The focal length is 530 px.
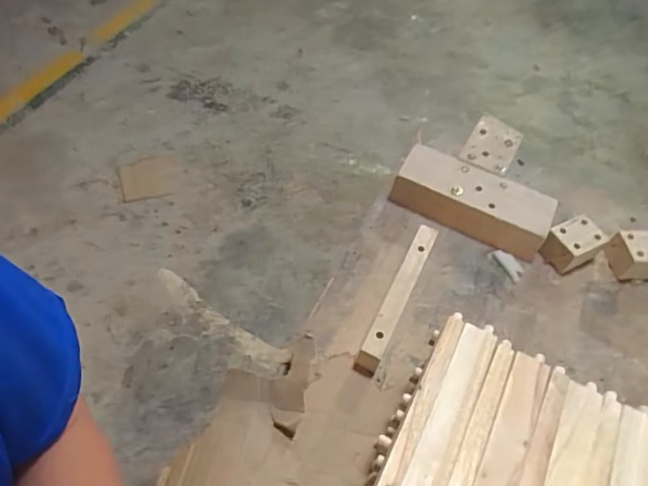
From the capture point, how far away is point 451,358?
52.8cm

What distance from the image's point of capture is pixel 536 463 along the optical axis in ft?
1.58

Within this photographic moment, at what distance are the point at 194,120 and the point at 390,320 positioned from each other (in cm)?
155.3

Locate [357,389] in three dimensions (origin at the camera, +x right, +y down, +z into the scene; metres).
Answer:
(0.040, 0.182, 0.665)

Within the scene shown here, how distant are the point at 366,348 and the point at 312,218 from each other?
1216 millimetres

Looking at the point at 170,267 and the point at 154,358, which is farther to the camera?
the point at 170,267

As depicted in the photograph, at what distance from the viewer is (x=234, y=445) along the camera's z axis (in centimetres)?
60.9

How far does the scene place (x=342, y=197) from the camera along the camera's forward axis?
75.17 inches

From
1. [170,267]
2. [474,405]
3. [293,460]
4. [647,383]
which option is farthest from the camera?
[170,267]

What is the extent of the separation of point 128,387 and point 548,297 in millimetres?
1111

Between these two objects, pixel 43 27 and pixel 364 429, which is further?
pixel 43 27

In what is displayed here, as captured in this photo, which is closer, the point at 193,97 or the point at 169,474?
the point at 169,474

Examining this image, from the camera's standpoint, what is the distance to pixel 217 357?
1497 mm

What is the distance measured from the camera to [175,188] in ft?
5.89

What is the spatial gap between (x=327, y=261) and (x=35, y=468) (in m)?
1.39

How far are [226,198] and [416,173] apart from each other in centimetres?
114.8

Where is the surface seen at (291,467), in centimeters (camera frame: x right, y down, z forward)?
(-3.7, 25.4, 60.1)

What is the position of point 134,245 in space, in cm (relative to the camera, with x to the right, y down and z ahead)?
(-61.2, 0.7, 168.1)

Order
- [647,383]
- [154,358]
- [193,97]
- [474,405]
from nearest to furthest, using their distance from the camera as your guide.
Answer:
[474,405] < [647,383] < [154,358] < [193,97]

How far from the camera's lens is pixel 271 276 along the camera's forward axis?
1.69 meters

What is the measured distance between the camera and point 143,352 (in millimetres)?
1496

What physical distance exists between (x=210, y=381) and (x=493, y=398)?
3.561 feet

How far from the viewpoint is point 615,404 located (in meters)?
0.52
